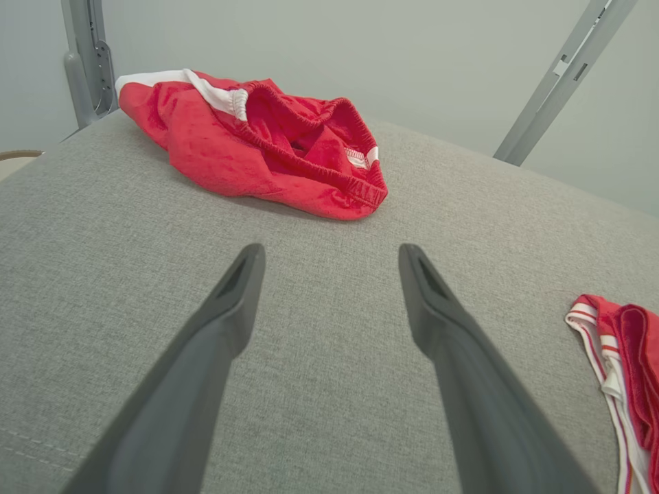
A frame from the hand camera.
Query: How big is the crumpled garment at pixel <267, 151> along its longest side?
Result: around 24cm
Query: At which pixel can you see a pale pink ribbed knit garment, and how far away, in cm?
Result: not in view
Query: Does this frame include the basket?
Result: no
